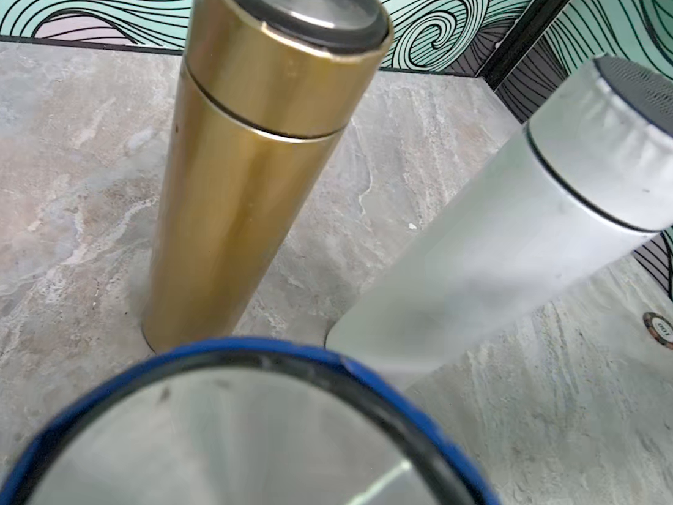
Question: Which object lies further away from the lens, point (468, 361) or point (308, 131)?
Answer: Point (468, 361)

Question: How far is it from point (661, 96) over to point (207, 41)? Round it.
Answer: 17 cm

Question: What is the Euclidean distance between point (468, 361) and point (126, 53)? Round it.
Answer: 44 cm

